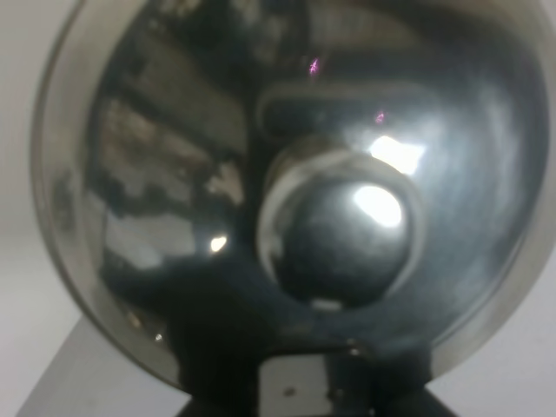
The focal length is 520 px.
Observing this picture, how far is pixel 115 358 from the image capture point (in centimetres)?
34.8

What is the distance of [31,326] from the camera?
0.862 feet

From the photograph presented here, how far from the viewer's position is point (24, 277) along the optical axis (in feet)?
0.77

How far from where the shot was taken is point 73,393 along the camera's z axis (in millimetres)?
340

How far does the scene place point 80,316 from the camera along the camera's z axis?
0.968ft

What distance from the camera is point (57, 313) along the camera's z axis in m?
0.27

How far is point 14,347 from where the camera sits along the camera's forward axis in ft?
0.86

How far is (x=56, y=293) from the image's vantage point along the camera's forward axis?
26.2 cm
